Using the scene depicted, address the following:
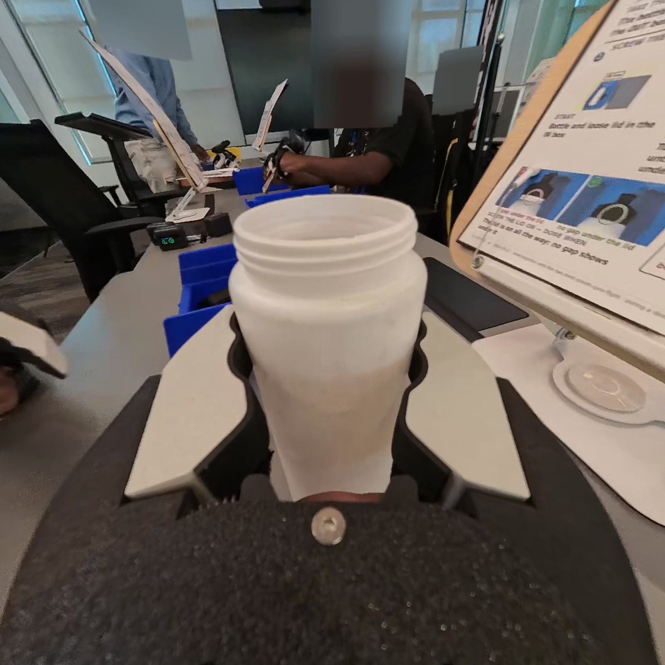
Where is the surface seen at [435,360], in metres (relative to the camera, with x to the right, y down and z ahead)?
(0.035, 0.009, 0.094)

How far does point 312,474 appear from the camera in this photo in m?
0.12

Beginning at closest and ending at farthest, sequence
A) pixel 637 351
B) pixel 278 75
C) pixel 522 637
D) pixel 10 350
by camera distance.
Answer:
pixel 522 637
pixel 637 351
pixel 10 350
pixel 278 75

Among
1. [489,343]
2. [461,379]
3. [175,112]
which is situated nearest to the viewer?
[461,379]

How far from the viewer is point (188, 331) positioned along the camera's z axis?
1.003 feet

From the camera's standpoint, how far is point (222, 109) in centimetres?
409.8

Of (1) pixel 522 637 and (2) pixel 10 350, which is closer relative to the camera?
(1) pixel 522 637

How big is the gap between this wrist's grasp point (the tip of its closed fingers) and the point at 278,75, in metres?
3.97

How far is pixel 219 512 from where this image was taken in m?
0.05

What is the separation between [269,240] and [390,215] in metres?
0.04

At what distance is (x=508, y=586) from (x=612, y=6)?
1.301 feet

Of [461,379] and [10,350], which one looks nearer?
[461,379]

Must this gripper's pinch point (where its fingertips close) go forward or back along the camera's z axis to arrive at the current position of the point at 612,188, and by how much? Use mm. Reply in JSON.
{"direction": "forward", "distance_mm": 56}

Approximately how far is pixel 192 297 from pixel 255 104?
3.60 m

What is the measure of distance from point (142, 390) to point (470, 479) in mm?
88

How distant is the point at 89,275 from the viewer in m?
1.01

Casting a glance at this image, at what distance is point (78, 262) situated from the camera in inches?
38.41

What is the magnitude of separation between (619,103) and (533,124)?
6.3 centimetres

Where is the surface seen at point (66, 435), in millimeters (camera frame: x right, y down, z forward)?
(-290, 112, 305)

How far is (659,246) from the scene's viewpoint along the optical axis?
173 mm

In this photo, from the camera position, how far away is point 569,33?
13.945 ft

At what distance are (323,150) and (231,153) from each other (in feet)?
6.63

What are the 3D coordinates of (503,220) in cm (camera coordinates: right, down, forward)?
(16.1, -10.6, 26.2)

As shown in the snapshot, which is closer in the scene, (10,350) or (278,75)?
(10,350)

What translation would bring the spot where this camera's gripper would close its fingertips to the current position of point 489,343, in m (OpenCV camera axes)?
(0.204, 0.024, 0.220)

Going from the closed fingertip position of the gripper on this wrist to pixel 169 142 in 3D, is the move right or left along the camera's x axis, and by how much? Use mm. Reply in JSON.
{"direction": "left", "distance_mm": 546}

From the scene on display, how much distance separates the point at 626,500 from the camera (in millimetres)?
209
